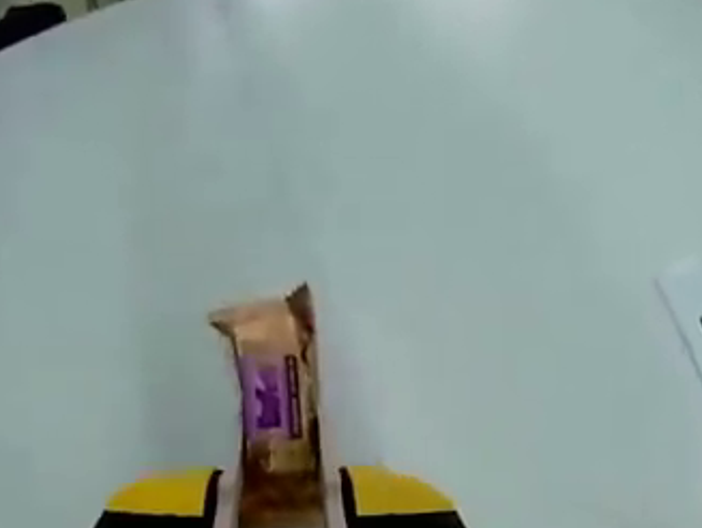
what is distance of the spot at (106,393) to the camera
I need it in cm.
17.6 centimetres
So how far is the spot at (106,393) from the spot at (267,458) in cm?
9.8 centimetres
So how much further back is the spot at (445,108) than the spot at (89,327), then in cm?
8.3 centimetres
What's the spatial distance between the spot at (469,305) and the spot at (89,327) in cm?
18.1 centimetres
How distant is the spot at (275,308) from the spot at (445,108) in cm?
18.4 centimetres
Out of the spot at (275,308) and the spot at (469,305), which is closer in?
the spot at (275,308)
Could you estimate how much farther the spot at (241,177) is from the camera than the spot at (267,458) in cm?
11.6 centimetres
